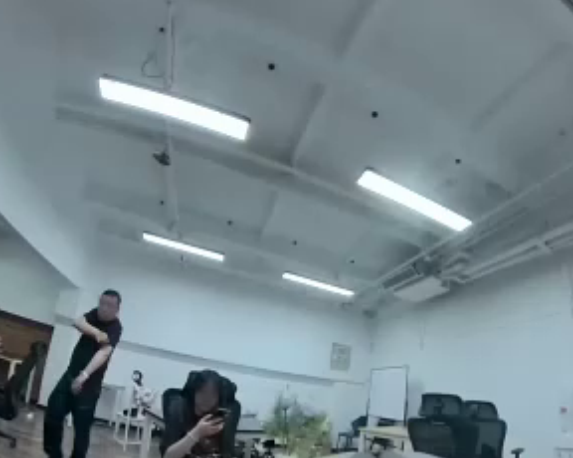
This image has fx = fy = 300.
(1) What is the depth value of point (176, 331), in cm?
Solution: about 494.5 cm
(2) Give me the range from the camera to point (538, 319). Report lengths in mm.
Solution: about 2401 mm
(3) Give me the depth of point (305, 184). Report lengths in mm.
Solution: about 3657 mm
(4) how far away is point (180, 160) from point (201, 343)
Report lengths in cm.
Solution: about 295.8 cm
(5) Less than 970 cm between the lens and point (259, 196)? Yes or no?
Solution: yes
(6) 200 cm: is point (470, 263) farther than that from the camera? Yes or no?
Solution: yes
